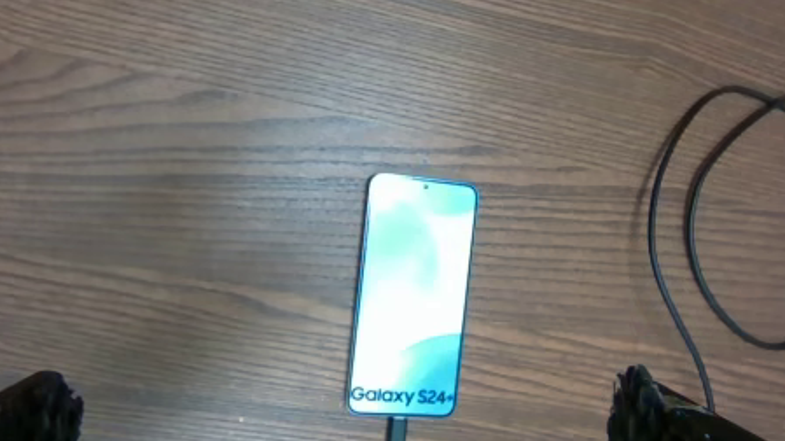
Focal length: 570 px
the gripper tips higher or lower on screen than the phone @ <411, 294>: Lower.
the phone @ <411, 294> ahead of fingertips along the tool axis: 24.1 cm.
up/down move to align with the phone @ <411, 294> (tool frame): Down: 14.8 cm.
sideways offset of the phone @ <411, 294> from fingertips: Right: 4.0 cm.
